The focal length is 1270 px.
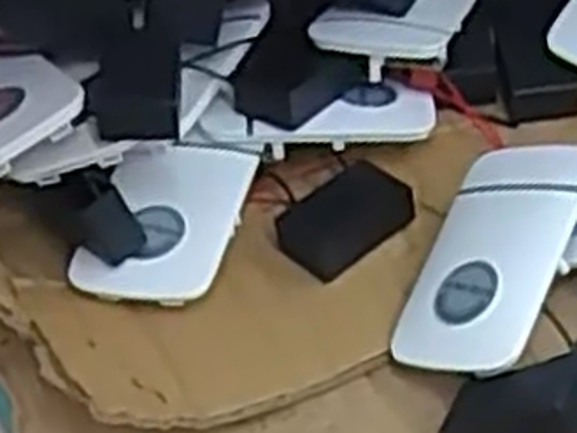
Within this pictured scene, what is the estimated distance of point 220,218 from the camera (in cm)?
49.2

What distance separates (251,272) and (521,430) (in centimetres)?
13.5

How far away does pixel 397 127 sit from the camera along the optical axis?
0.52 m

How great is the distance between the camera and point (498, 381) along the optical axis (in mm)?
423

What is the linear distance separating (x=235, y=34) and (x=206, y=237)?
0.10 meters

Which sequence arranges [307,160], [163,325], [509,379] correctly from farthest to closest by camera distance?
1. [307,160]
2. [163,325]
3. [509,379]

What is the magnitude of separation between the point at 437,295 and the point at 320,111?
103 millimetres

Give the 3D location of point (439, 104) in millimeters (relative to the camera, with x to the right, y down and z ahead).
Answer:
(64, -48, 543)

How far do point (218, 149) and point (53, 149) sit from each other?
0.07 metres

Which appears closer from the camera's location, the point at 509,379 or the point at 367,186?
the point at 509,379

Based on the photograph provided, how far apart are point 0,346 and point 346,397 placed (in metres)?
0.14

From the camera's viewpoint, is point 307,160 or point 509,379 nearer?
point 509,379

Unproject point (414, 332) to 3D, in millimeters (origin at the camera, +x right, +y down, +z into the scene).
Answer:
(45, 41, 451)

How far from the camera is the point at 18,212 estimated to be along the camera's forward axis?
535 millimetres

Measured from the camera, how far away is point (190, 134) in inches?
20.40

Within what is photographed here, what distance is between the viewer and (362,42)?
0.52m

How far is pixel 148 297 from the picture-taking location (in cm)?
48.0

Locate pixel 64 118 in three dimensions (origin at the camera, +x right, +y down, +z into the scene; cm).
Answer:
(-7.8, -3.4, 46.0)

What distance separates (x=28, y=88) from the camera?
18.88 inches

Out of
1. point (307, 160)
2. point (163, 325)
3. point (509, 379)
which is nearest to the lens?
point (509, 379)

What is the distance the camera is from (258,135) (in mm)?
514

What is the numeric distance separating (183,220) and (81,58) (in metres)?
0.08
